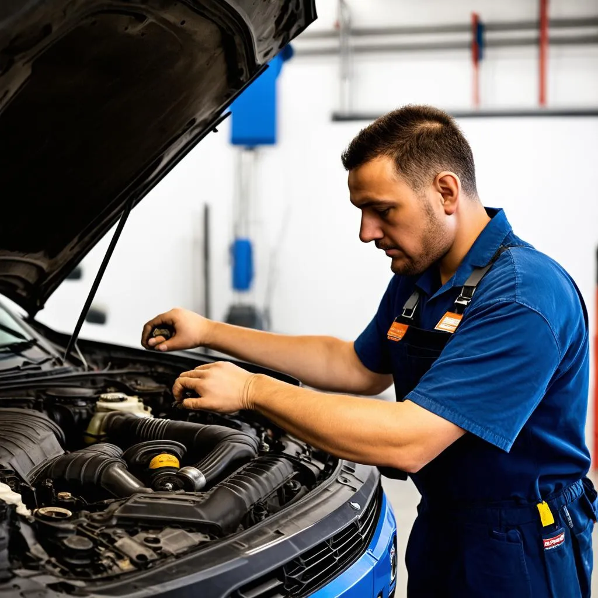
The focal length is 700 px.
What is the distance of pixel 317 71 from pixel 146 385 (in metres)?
4.15

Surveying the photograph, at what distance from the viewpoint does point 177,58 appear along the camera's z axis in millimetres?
1646

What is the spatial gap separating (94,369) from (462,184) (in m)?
1.44

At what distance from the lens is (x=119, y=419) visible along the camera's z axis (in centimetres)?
192

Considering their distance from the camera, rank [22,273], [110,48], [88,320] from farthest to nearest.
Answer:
1. [88,320]
2. [22,273]
3. [110,48]

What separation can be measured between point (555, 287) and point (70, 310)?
4346mm

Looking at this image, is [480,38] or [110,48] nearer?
[110,48]

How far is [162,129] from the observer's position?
1.84m

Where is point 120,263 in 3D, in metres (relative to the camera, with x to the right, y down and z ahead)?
(-1.40, -0.28, 5.49)

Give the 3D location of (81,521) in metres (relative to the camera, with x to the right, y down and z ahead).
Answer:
(-0.39, 0.40, 1.27)

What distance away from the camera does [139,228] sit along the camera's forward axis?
18.0ft

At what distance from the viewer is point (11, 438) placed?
5.45ft

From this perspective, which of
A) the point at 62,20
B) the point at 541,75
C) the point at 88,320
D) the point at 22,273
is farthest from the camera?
the point at 541,75

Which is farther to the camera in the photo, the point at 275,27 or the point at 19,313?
the point at 19,313

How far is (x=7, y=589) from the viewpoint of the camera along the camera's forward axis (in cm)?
104

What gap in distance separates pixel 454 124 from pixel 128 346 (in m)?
1.48

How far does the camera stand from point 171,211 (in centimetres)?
577

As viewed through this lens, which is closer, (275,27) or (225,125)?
(275,27)

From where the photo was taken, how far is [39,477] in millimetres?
1586

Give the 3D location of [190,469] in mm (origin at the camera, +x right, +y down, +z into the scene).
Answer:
(-239, 375, 1538)

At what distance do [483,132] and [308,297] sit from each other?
6.28ft

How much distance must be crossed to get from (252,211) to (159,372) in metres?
3.82

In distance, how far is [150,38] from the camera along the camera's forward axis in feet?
5.03
